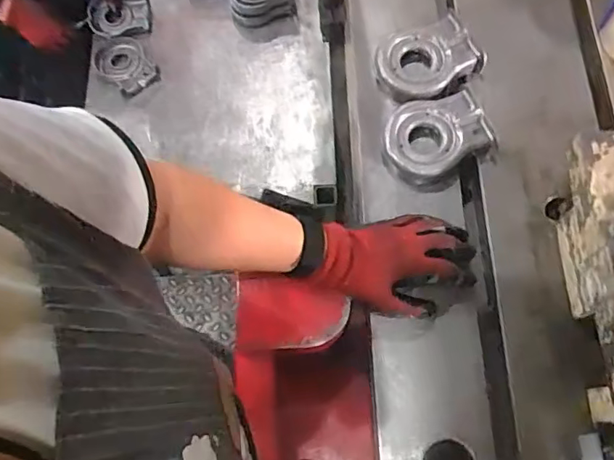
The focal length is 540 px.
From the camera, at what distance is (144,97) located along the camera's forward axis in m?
1.121

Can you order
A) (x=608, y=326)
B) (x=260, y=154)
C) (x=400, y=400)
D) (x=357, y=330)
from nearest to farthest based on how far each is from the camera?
(x=608, y=326) → (x=400, y=400) → (x=357, y=330) → (x=260, y=154)

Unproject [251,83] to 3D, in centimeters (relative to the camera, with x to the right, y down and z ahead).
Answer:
(-11.3, -30.0, 110.6)

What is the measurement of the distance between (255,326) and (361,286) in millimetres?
116

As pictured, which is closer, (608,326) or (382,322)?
(608,326)

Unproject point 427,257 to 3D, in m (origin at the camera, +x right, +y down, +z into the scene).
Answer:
(0.124, 0.029, 0.545)

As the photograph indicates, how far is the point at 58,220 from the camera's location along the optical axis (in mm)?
260

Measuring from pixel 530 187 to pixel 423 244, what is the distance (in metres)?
0.158

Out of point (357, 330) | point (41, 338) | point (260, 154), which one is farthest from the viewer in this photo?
point (260, 154)

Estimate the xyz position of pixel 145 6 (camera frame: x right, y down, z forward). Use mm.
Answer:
(-349, -483, 1184)

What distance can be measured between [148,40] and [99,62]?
11.4 centimetres

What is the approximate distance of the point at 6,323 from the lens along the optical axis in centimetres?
21.7

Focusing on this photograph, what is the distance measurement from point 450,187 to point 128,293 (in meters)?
0.435

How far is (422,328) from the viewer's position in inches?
22.38

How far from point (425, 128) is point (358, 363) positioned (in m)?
0.291

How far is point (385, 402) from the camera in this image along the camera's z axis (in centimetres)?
55.9

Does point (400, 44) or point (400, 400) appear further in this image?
point (400, 44)

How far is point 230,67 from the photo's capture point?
1.146m

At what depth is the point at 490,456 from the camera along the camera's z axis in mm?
532

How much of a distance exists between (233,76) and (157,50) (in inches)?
6.86

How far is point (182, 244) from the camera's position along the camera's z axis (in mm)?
440

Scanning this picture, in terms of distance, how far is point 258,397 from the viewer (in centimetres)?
61.1

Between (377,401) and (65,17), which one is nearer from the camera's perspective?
(377,401)
